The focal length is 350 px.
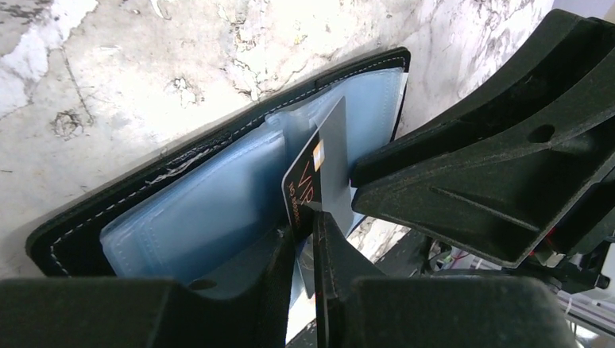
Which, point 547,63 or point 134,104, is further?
point 547,63

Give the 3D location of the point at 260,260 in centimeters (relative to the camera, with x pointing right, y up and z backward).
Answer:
(-1.2, -2.2, -9.0)

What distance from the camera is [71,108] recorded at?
0.08 m

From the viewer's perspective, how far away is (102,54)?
0.08 metres

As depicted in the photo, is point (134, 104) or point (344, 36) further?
point (344, 36)

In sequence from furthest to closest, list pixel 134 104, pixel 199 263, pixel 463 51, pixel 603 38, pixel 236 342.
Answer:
pixel 463 51 → pixel 603 38 → pixel 199 263 → pixel 134 104 → pixel 236 342

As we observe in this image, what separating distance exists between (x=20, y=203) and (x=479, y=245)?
0.17 meters

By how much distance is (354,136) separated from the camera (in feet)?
0.54

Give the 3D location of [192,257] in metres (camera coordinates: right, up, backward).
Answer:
(-0.035, -0.025, -0.107)

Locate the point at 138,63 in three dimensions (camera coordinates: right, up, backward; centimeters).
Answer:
(-4.2, 2.8, -8.7)

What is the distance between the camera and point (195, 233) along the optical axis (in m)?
0.10

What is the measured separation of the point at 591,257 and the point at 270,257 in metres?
0.37

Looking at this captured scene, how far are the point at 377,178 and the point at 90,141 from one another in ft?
0.41

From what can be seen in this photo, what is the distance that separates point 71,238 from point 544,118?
15.6 centimetres

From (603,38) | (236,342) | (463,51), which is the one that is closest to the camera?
(236,342)

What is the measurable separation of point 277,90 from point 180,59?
0.04m

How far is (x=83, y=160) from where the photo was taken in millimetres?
84

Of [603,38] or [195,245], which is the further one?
[603,38]

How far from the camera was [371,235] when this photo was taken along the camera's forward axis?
24.2 cm

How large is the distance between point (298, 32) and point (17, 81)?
0.273ft

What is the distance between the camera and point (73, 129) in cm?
8.1

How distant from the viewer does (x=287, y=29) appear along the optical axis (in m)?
0.12

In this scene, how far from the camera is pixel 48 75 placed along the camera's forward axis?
0.07m
